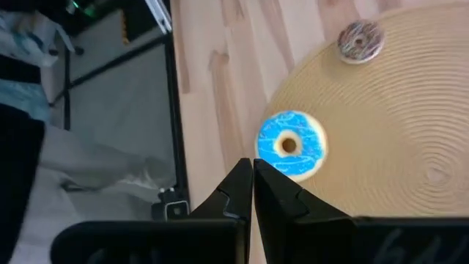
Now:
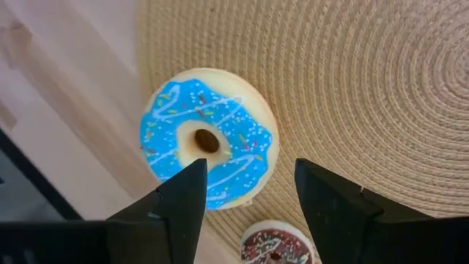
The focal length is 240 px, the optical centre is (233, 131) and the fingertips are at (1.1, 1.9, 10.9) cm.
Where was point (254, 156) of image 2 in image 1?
[311, 158]
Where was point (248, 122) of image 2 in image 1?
[316, 142]
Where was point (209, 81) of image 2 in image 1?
[308, 118]
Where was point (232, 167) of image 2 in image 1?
[298, 159]
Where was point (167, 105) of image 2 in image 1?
[284, 119]
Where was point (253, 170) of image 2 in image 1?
[307, 164]
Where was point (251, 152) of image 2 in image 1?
[311, 155]
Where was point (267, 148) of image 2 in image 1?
[318, 158]
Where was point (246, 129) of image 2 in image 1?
[314, 145]
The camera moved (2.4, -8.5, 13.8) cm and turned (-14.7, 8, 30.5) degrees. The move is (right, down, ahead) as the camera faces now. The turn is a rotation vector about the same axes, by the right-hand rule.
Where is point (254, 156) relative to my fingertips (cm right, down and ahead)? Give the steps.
In image 1: (311, 158)
Lens distortion: small
With the camera's turn undone = (311, 158) rotated by (14.7, -8, -30.5) degrees = (265, 65)
Disparity in y = 65 - 156 = -91 px
Pixels from centre = 65 - 131 = -66 px
Depth = (focal length · move down - pixels from centre · move ahead) / disparity = (240 · (-8.5) - (-66) · 13.8) / (-91) = (-2040 - (-910.8)) / (-91) = -1129.2 / (-91) = 12.4 cm
Right of the camera = (x - centre x) · depth / focal length = (254 - 233) · 12.4 / 240 = 1.1 cm
Down from the camera = (y - centre y) · depth / focal length = (156 - 131) · 12.4 / 240 = 1.3 cm
Offset = (right, down, depth) - fingertips = (1.1, 1.3, 12.4) - (1.1, 1.9, 10.9) = (0.0, -0.6, 1.5) cm
Is that point where the fingertips would close? no
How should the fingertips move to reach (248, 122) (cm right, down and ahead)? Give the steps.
In image 1: (316, 142)
Lens distortion: small
With the camera's turn undone = (316, 142) rotated by (14.7, -8, -30.5) degrees = (262, 47)
Disparity in y = 47 - 122 = -75 px
Pixels from centre = 47 - 131 = -84 px
Depth = (focal length · move down - pixels from centre · move ahead) / disparity = (240 · (-8.5) - (-84) · 13.8) / (-75) = (-2040 - (-1159.2)) / (-75) = -880.8 / (-75) = 11.7 cm
Right of the camera = (x - centre x) · depth / focal length = (248 - 233) · 11.7 / 240 = 0.7 cm
Down from the camera = (y - centre y) · depth / focal length = (122 - 131) · 11.7 / 240 = -0.4 cm
Offset = (right, down, depth) - fingertips = (0.7, -0.4, 11.7) - (1.1, 1.9, 10.9) = (-0.4, -2.3, 0.8) cm
Is that point where the fingertips would close? no
